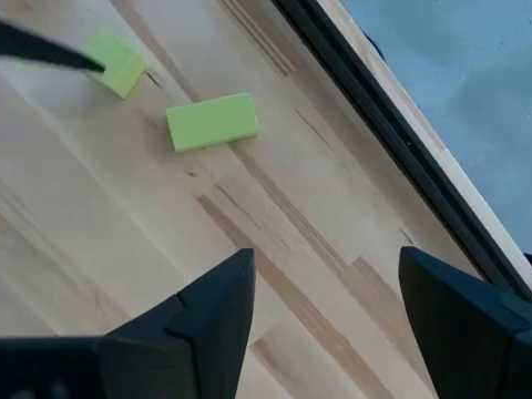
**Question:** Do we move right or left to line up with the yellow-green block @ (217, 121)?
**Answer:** Left!

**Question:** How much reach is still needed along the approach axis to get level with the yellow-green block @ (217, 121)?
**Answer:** 16.2 cm forward.

